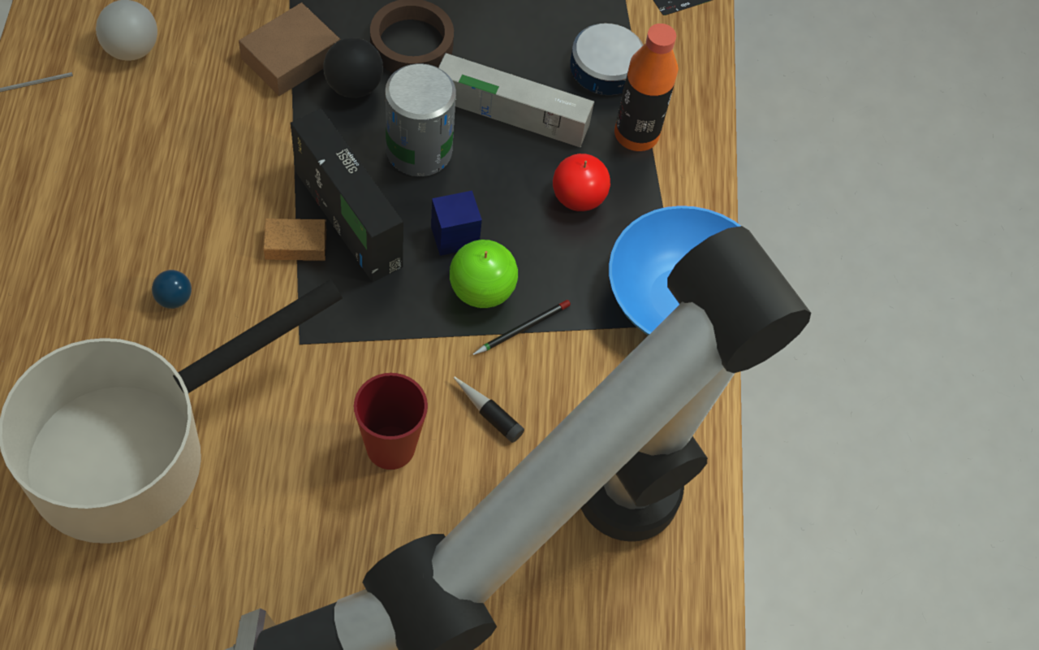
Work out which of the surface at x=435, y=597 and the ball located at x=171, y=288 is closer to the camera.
surface at x=435, y=597
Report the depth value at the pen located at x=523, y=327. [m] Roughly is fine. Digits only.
1.4
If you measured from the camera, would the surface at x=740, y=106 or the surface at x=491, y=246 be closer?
surface at x=491, y=246
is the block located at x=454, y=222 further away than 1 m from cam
Yep.
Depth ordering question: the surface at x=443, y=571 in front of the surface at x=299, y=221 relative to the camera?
Yep.
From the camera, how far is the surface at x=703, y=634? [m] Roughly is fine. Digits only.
1.3
